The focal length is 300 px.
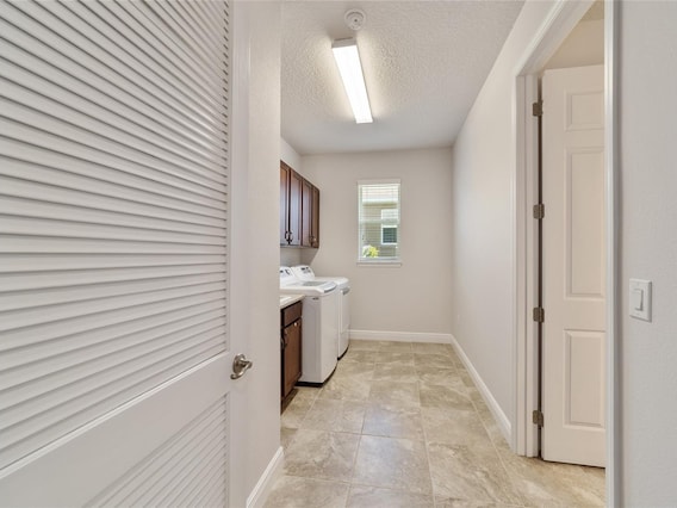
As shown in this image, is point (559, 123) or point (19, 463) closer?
point (19, 463)

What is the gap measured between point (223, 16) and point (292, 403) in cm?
250

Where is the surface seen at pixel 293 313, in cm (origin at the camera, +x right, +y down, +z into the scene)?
(-37, 50, 260)

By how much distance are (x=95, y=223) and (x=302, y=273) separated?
336 centimetres

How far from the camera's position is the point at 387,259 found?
4.35 meters

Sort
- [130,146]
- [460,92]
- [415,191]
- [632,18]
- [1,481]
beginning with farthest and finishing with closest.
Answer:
[415,191]
[460,92]
[632,18]
[130,146]
[1,481]

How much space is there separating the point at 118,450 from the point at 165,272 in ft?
1.20

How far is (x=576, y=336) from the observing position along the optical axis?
1.66 m

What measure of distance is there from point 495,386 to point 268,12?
108 inches

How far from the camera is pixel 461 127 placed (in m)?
3.42

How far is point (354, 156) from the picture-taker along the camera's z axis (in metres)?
4.39

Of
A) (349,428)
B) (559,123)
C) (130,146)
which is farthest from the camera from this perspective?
(349,428)

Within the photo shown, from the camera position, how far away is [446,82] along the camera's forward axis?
102 inches

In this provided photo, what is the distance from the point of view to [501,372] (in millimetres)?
2085

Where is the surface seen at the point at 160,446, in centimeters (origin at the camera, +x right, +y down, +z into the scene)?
(-41, 45, 73)

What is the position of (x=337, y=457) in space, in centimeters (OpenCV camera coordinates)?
(0, 122, 182)

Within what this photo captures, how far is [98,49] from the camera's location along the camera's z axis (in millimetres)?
594

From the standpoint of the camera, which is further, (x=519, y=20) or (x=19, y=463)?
(x=519, y=20)

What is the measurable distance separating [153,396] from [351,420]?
1845 mm

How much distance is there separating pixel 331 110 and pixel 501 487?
3.24 m

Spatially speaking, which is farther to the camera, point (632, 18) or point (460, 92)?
point (460, 92)

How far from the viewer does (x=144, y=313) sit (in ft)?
2.29

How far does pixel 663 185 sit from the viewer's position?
0.79 meters
